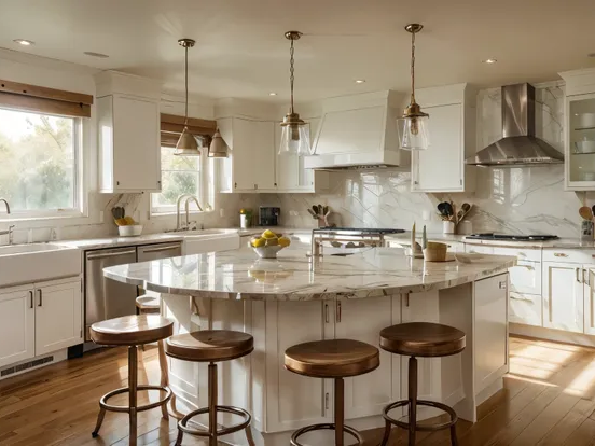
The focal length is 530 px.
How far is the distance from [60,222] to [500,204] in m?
4.42

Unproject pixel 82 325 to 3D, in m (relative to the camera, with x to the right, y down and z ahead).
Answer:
(-1.79, 0.86, 4.60)

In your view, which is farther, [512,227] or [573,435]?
[512,227]

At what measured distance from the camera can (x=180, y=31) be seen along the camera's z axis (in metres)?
3.99

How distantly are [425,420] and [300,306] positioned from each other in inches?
42.3

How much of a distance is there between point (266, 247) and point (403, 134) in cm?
115

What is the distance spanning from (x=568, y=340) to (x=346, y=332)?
9.94 feet

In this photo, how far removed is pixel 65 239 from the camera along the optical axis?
512cm

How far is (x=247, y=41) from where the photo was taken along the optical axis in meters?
4.21

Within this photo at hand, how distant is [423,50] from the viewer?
4331 millimetres

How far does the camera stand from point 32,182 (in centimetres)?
500

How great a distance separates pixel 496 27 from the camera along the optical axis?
12.3ft

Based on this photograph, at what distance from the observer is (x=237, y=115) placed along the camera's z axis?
6.59m

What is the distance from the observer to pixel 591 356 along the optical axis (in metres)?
4.33

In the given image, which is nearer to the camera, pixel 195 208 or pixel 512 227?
pixel 512 227

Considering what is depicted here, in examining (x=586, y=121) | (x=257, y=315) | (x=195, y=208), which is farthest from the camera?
(x=195, y=208)

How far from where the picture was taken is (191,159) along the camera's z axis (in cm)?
656

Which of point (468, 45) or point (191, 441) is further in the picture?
point (468, 45)

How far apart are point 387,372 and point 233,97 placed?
4.43m

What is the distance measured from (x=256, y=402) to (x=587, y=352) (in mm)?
3190

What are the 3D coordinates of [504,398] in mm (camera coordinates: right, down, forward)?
(1360, 1149, 3414)

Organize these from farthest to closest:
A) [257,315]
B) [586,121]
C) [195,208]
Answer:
[195,208], [586,121], [257,315]

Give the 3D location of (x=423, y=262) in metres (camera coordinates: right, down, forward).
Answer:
(0.79, 0.25, 3.33)
